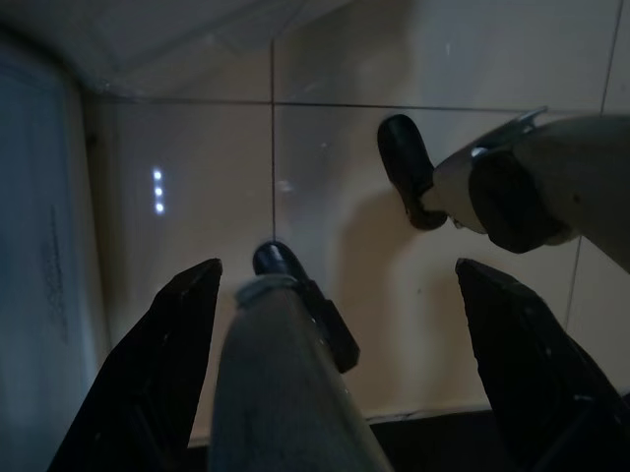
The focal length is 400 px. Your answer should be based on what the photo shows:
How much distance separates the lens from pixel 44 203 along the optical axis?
414 millimetres

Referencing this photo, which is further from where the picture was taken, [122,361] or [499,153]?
[499,153]

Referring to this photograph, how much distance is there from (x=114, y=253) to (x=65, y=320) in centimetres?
13.4

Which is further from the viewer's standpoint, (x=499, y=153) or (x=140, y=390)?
(x=499, y=153)

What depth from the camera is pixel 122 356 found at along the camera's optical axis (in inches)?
2.85

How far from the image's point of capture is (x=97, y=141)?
53.0cm

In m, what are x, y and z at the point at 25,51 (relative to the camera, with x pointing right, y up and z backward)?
(-0.282, 0.179, -0.376)

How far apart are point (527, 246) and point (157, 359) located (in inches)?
11.29

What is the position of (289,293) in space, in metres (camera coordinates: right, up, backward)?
(-0.019, -0.043, -0.291)

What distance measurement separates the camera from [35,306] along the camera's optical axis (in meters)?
0.400

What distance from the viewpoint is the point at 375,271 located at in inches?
25.99

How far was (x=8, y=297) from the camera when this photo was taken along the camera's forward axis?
0.354 meters

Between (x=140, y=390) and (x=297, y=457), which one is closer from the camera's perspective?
(x=140, y=390)

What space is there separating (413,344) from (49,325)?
55.4 cm

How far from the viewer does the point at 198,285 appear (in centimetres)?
9.3

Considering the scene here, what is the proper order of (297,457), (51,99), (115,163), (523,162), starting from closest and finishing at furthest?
(297,457) → (523,162) → (51,99) → (115,163)

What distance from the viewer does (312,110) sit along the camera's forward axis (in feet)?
1.917

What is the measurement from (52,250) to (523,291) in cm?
48.0

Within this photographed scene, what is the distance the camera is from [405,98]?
23.78 inches

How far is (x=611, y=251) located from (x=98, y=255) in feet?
1.938

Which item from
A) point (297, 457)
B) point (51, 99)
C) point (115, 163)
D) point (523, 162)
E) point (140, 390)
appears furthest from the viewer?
point (115, 163)

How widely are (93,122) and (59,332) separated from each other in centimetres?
27.5

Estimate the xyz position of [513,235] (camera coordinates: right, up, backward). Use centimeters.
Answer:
(14.7, 0.0, -29.1)
